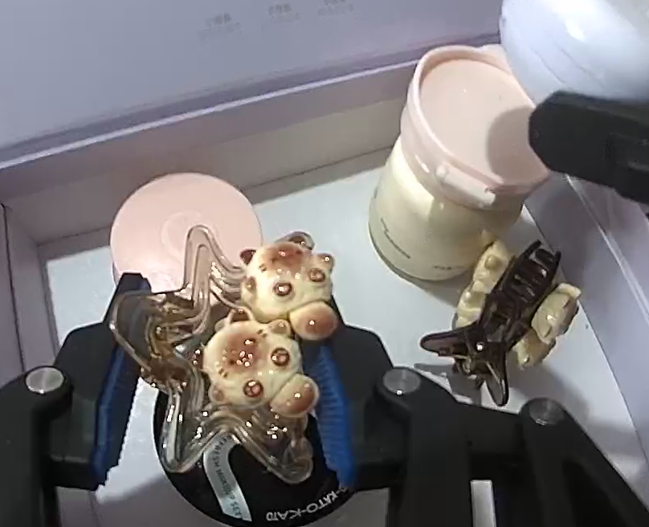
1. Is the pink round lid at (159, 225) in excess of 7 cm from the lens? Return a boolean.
true
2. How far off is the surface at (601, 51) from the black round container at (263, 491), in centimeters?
Looks like 13.7 cm.
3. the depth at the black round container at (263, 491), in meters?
The camera is 0.131 m from the black round container at (263, 491).
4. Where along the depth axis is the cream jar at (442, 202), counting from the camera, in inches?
Around 6.2 in.
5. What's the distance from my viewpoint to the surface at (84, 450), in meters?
Close to 0.068 m.
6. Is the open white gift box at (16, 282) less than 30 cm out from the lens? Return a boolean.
true
